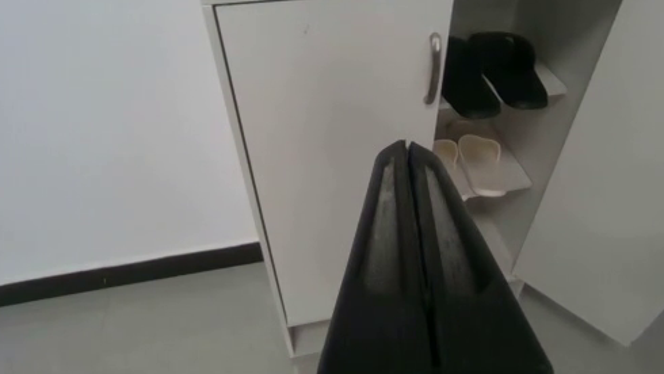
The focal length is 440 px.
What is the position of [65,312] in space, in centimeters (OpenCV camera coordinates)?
(-52.7, 24.9, 93.7)

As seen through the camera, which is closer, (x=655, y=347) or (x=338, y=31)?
(x=338, y=31)

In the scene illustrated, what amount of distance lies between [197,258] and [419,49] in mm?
693

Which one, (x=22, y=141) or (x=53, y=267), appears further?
(x=53, y=267)

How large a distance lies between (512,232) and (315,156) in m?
0.48

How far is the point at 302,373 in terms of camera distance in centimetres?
83.9

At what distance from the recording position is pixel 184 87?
2.253 feet

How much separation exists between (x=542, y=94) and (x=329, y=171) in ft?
0.99

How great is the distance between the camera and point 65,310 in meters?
0.94

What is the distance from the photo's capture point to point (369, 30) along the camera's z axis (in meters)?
0.41

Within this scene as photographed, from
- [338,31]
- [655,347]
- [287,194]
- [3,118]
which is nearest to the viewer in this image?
[338,31]

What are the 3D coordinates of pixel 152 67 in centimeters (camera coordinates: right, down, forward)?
(-25.6, -17.3, 65.8)

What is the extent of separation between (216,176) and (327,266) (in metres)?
0.29

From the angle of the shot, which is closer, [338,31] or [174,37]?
[338,31]

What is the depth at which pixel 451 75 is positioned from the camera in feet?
1.94

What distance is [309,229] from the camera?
58.8 centimetres

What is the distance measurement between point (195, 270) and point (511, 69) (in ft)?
2.42

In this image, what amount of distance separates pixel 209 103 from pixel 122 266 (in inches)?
16.78

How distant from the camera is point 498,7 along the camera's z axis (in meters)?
0.69

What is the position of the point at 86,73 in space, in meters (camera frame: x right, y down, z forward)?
(-0.345, -0.160, 0.652)

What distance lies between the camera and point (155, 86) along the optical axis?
0.68 meters

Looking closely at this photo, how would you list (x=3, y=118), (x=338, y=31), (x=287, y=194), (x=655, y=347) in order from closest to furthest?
(x=338, y=31)
(x=287, y=194)
(x=3, y=118)
(x=655, y=347)

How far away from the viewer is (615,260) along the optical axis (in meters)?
0.61
